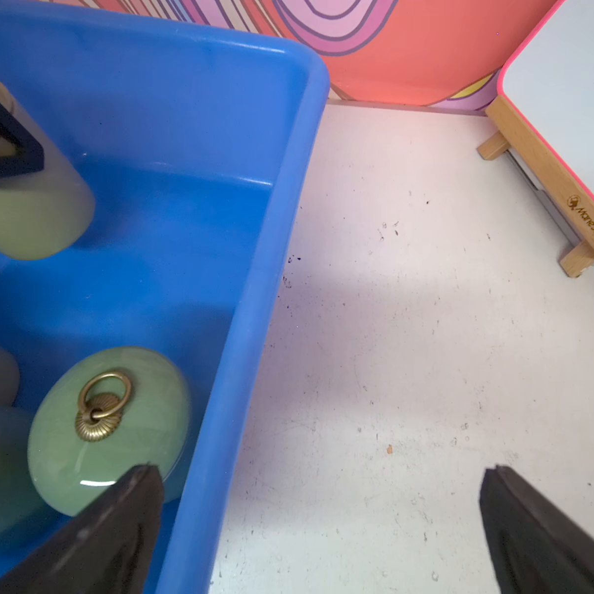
TCP lateral offset to the blue plastic basket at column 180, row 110 (centimeters; count right as positive): -14
forward gap from the jaw tips along the gripper's axis to the blue plastic basket (centimeters): 29
up-down alignment to the blue plastic basket, tool frame (centimeters; use signs: + is down): -9
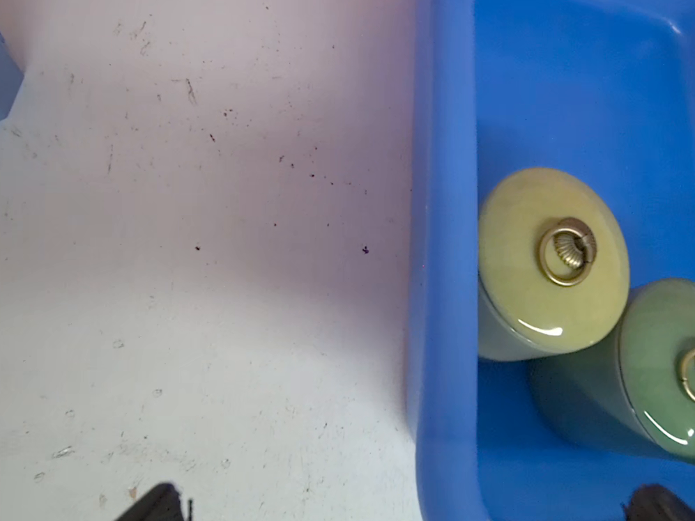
TCP lateral offset to the blue basket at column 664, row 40 (centimeters; use signs: + is right): +22
forward gap from the jaw tips along the gripper's axis to the blue basket (centimeters): 37
up-down alignment to the blue basket, tool frame (centimeters; positive means down): -6
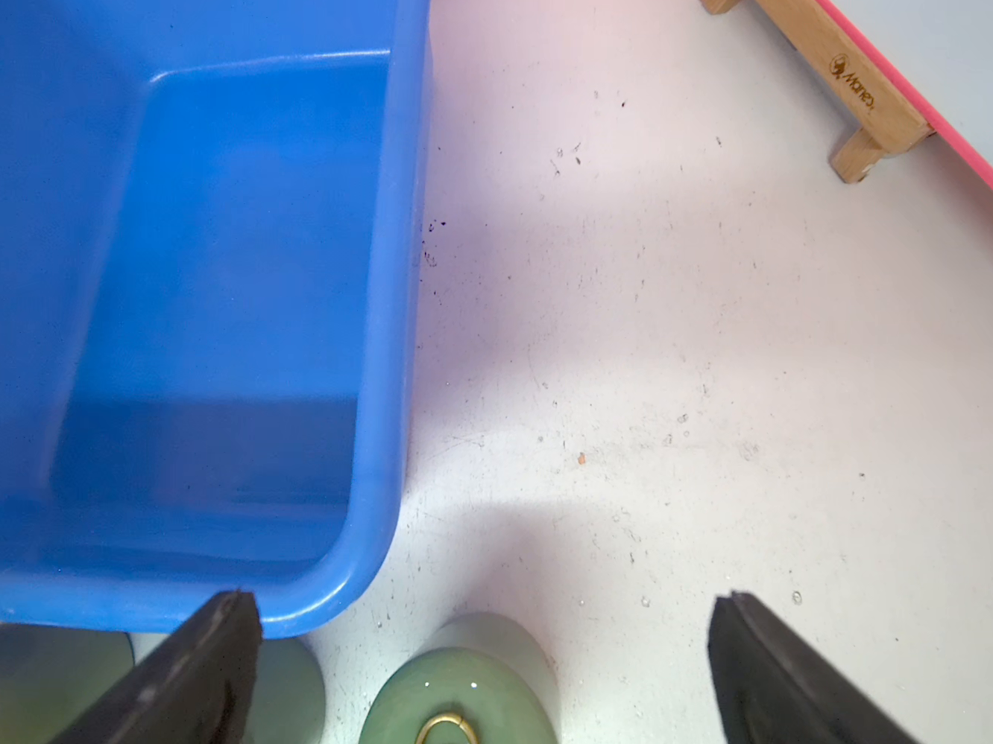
TCP lateral offset to the blue basket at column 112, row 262 (centimeters; use signs: + is right): -29
forward gap from the jaw tips along the gripper's axis to the blue basket (centimeters): 30
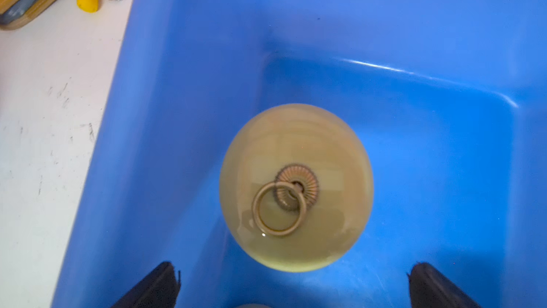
TCP lateral offset to the blue basket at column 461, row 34 (centimeters; count right as positive): +12
forward gap from the jaw tips along the gripper's axis to the blue basket (centimeters): 13
